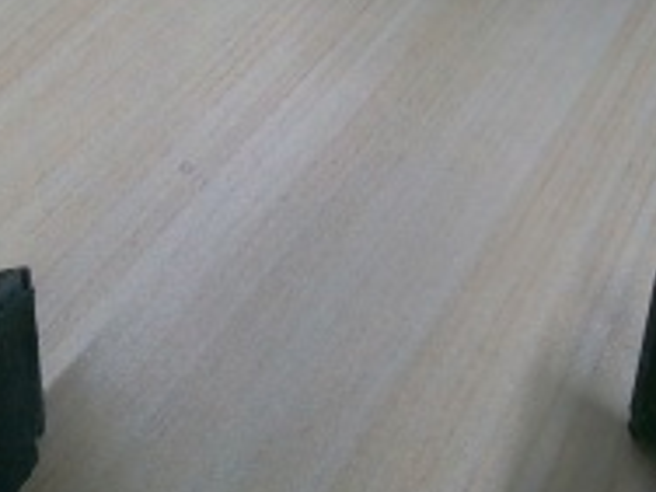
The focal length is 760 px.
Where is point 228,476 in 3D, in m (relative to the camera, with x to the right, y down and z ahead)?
(-0.013, 0.030, 0.099)

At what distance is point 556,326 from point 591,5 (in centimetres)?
6.7

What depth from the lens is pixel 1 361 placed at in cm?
7.7

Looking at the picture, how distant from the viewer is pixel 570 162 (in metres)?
0.128

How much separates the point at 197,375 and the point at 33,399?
0.025 m

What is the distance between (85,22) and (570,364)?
101mm

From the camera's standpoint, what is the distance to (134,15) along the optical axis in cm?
13.8

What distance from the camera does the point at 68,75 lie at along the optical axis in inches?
5.11

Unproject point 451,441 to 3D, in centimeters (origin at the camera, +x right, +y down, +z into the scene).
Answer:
(1.7, 2.6, 10.3)

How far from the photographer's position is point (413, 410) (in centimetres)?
10.5

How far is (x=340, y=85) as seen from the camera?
0.434ft

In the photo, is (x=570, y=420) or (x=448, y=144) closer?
(x=570, y=420)

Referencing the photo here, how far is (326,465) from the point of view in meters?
0.100

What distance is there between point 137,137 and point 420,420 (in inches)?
2.52

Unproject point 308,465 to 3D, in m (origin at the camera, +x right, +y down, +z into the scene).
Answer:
(-0.003, 0.029, 0.100)

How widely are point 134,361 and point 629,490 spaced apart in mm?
69

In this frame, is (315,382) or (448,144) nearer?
(315,382)

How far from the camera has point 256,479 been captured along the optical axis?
3.88 inches

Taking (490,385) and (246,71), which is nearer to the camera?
(490,385)

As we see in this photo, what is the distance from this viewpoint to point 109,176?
0.120 meters
